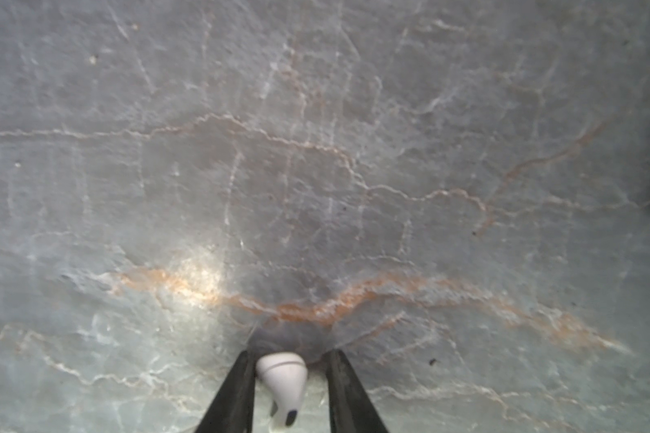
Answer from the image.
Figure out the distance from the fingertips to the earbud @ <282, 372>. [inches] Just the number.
0.1

